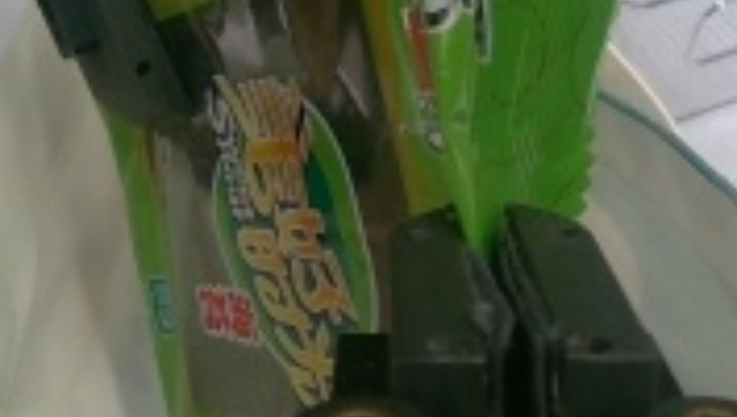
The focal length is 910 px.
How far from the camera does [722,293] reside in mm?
205

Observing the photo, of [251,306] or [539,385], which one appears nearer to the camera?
[539,385]

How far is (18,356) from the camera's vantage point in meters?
0.240

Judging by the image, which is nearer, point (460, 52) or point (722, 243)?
point (460, 52)

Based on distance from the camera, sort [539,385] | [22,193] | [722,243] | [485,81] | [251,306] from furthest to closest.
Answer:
[22,193] → [722,243] → [251,306] → [485,81] → [539,385]

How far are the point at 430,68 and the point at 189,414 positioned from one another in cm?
11.8

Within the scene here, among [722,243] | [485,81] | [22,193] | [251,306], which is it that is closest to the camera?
[485,81]

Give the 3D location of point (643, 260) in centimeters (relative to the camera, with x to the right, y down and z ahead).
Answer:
(7.1, 1.3, 23.2)

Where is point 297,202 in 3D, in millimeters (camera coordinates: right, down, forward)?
(-11, -1, 141)

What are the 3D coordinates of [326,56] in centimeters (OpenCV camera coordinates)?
(-0.5, -2.0, 12.0)

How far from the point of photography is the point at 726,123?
372mm

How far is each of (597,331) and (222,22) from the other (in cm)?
9.3

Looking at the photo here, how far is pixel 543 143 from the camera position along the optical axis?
0.111m

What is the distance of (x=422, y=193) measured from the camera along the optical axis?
0.359ft

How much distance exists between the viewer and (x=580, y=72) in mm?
108

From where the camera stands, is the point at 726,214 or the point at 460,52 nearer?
the point at 460,52

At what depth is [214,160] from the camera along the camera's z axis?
0.165 m

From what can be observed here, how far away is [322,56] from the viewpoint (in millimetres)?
121

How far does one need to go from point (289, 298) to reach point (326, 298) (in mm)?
15

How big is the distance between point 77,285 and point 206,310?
0.110 meters

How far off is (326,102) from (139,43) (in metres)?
0.058

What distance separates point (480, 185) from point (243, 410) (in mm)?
89

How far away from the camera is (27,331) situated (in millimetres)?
245
